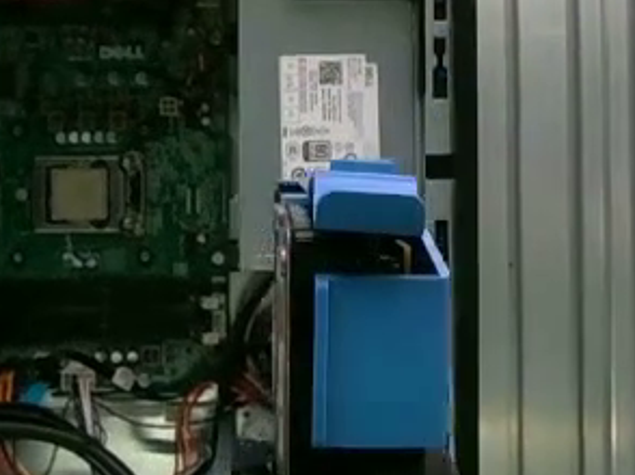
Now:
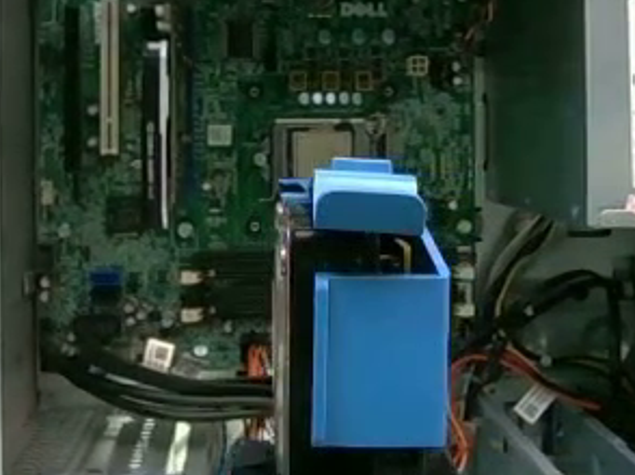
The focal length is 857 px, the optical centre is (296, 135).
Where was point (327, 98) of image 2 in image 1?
[82, 137]
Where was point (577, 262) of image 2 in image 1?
hidden
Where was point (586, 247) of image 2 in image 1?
hidden
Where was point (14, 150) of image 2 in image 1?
out of view
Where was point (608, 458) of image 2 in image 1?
out of view
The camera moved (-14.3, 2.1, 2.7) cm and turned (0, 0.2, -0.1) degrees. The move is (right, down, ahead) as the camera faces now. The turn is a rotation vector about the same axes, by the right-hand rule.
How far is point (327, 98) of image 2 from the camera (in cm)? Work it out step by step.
Same point in image 1: (82, 137)
Lens distortion: small
With the camera's turn undone = (82, 137) rotated by (0, -0.2, 0.1) degrees = (79, 137)
Disparity in x = 79 - 327 = -248 px
Pixels from centre = 79 - 296 = -217 px
Depth = (focal length * move right - pixels from centre * move ahead) / disparity = (857 * (-14.3) - (-217) * 2.7) / (-248) = (-12255.1 - (-585.9)) / (-248) = -11669.2 / (-248) = 47.1 cm
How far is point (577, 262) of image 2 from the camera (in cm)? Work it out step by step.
Same point in image 1: hidden, so can't triangulate
Depth: about 49.4 cm
